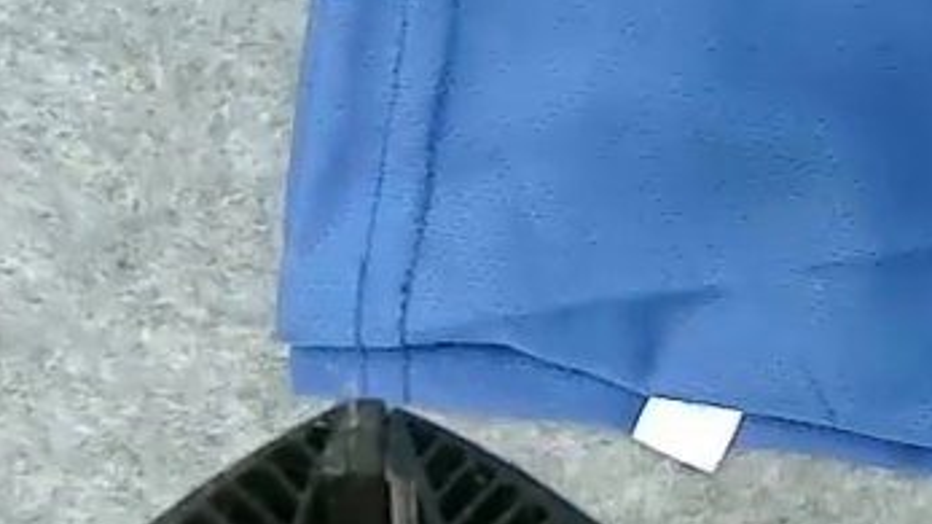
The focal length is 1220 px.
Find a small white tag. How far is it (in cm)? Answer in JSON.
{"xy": [688, 436], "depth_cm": 19.5}
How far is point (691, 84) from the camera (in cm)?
18.3
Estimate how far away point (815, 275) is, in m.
0.187
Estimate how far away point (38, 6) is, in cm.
18.8
